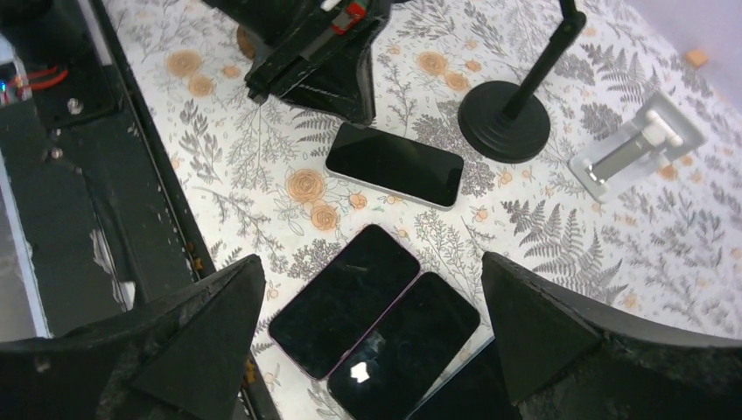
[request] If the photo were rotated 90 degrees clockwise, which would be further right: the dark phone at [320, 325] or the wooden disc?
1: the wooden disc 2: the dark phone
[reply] 1
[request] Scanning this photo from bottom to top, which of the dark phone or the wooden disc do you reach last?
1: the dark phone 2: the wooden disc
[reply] 2
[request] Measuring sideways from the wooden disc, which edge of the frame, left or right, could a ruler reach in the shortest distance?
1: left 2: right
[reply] 1
